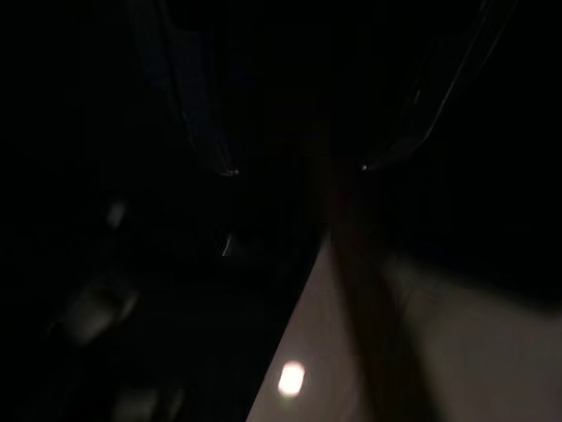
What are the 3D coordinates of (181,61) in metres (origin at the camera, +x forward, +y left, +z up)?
(0.071, 0.017, 0.026)

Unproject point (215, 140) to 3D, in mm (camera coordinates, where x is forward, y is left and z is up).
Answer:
(87, 14, 15)

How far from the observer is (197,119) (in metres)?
0.08

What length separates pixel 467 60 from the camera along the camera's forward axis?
7.4cm

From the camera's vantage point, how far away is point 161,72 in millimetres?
73

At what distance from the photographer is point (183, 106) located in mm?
79

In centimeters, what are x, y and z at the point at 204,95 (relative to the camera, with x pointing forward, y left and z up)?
(7.6, 1.4, 2.1)

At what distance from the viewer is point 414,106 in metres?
0.08

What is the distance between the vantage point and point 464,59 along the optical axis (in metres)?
0.07

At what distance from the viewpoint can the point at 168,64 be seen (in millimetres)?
71

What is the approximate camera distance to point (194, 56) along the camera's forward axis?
0.07 m

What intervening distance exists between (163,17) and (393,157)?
0.05 m

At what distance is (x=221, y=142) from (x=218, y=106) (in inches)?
0.43

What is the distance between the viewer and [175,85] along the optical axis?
7.6cm
